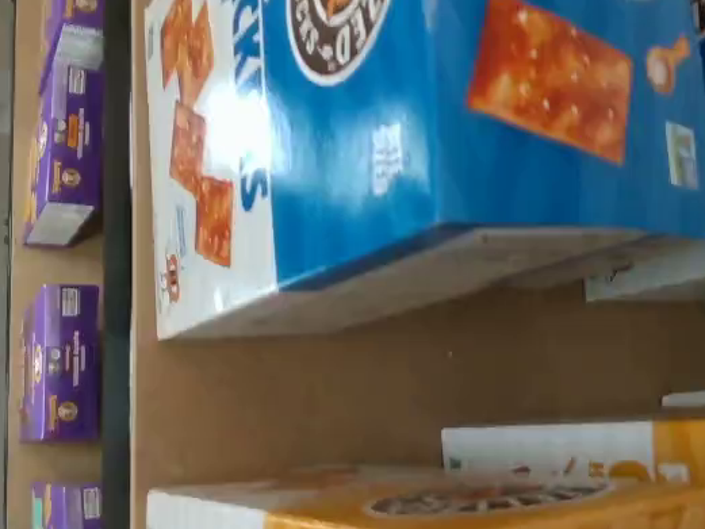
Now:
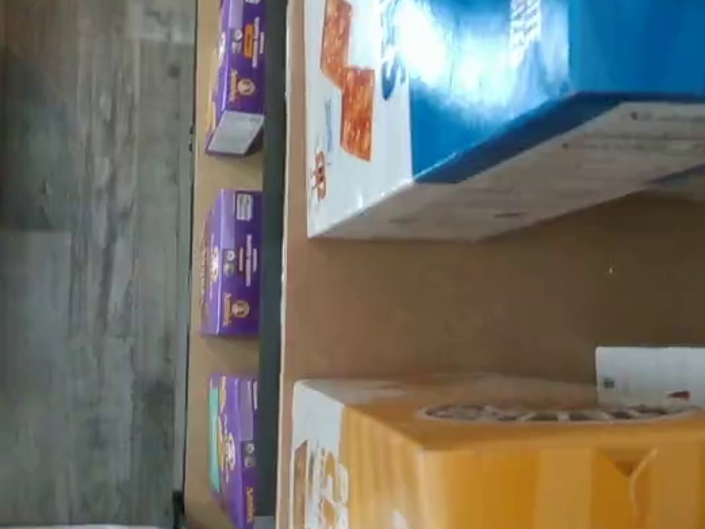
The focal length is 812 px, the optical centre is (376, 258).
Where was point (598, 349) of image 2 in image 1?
[444, 431]
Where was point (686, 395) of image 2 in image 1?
[527, 470]
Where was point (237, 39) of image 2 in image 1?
[60, 130]
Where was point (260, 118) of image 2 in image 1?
[87, 209]
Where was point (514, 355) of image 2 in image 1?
[367, 444]
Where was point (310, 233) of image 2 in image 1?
[161, 336]
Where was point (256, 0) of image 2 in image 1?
[80, 91]
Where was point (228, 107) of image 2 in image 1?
[50, 199]
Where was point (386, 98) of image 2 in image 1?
[246, 209]
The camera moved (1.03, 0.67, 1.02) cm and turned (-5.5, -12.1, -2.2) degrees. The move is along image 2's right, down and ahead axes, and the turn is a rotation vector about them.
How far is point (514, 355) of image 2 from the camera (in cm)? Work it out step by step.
In image 1: (367, 444)
Lens distortion: small
Corrected for the turn = (367, 444) rotated by (5.5, 12.1, 2.2) degrees = (534, 369)
Parallax in x = 534 - 514 = 20 px
Pixels from centre = 534 - 376 = 158 px
Depth = (focal length * move right - pixels from centre * move ahead) / parallax = (812 * 1.03 - 158 * 1.02) / 20 = (836.36 - 161.16) / 20 = 675.2 / 20 = 33.8 cm
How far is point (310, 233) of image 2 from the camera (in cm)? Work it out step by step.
In image 1: (161, 336)
Lens distortion: small
Corrected for the turn = (161, 336) rotated by (5.5, 12.1, 2.2) degrees = (337, 252)
Parallax in x = 337 - 310 = 27 px
Pixels from centre = 337 - 376 = -39 px
Depth = (focal length * move right - pixels from centre * move ahead) / parallax = (812 * 1.03 - (-39) * 1.02) / 27 = (836.36 - (-39.78)) / 27 = 876.14 / 27 = 32.4 cm
